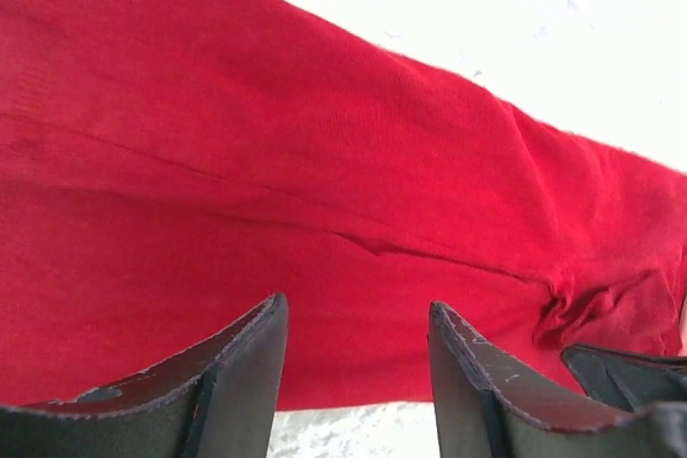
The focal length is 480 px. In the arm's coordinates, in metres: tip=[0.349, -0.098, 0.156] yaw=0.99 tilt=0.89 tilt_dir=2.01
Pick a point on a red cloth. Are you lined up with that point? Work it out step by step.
Red cloth: pixel (201, 150)
Going straight down, the gripper lands at: (232, 251)
Error right in the image ≈ -0.015 m
Error up in the image ≈ 0.054 m
Image right, in the arm's axes = (cos(yaw), sin(yaw)) = (cos(0.99), sin(0.99)) = (0.549, 0.836)
Image up, in the arm's axes = (-sin(yaw), cos(yaw)) = (-0.836, 0.549)
Move = error right × image right + error up × image up = -0.015 × (0.549, 0.836) + 0.054 × (-0.836, 0.549) = (-0.053, 0.017) m
Target = tip + move = (0.349, -0.098) + (-0.053, 0.017) = (0.296, -0.081) m
Distance to move = √((-0.053)² + 0.017²) = 0.056 m
Lined up (within 0.02 m)? 0.056 ≥ 0.02, so no
